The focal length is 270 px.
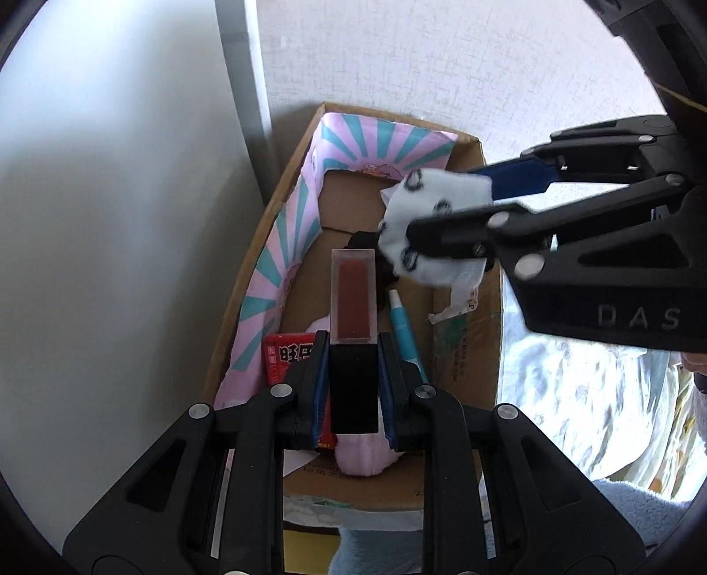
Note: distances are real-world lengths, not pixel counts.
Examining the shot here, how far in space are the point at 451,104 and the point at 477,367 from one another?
267 mm

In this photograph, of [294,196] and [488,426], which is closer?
[488,426]

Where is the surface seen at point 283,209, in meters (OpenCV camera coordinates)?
(-0.053, -0.066, 0.208)

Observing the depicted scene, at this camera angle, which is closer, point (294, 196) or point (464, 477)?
point (464, 477)

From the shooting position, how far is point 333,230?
28.8 cm

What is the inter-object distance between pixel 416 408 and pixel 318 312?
0.189 meters

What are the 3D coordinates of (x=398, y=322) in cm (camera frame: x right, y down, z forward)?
(4.6, 2.9, 24.7)

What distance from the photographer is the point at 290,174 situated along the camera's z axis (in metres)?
0.216

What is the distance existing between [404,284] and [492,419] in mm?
212

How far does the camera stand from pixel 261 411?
0.221ft

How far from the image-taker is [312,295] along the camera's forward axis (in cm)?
26.0

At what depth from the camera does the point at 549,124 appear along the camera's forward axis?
0.197 meters

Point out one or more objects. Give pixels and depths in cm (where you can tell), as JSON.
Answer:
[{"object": "open cardboard box", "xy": [243, 281], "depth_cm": 17.6}, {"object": "red packet", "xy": [292, 354]}, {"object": "teal tube", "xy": [404, 327], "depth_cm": 24.5}, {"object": "sock", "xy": [416, 208]}, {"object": "lip gloss tube", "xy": [354, 305], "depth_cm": 11.6}]

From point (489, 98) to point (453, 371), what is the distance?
28.0 centimetres

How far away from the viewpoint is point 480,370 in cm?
17.4

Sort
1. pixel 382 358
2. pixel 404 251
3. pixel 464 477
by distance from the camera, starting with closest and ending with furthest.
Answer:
pixel 464 477, pixel 382 358, pixel 404 251

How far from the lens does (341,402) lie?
4.23 inches

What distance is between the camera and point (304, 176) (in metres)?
0.228
